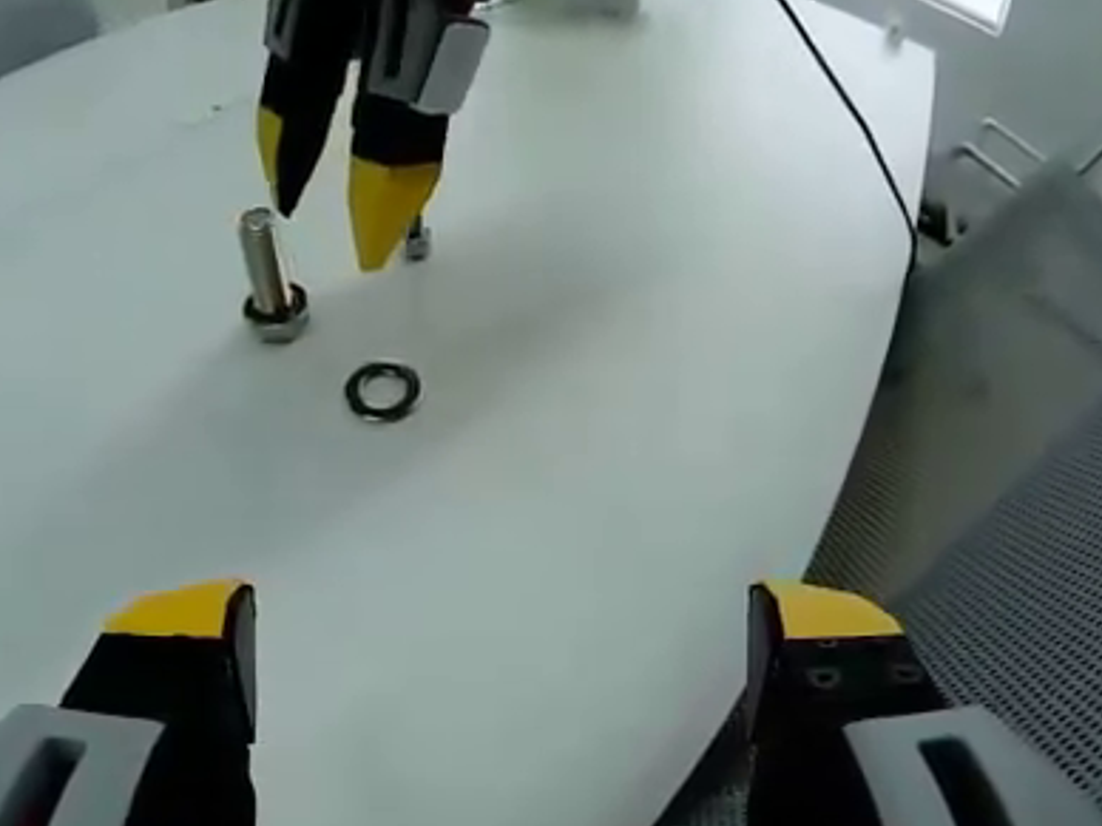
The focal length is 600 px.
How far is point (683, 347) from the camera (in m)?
0.303
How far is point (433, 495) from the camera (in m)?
0.231
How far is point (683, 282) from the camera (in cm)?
34.4
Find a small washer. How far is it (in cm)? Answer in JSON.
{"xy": [373, 373], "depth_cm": 27.8}
